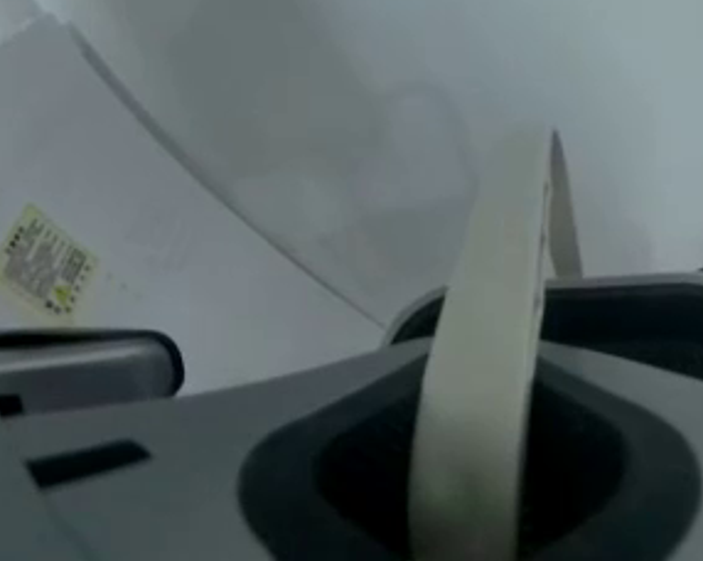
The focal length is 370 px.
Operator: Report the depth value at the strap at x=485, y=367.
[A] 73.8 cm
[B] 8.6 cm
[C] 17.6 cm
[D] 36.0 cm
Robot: [B]
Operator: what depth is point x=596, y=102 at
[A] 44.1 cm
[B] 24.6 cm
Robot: [B]
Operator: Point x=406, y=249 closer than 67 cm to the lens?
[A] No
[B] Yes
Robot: [B]
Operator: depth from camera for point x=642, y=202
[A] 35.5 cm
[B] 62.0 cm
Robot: [A]
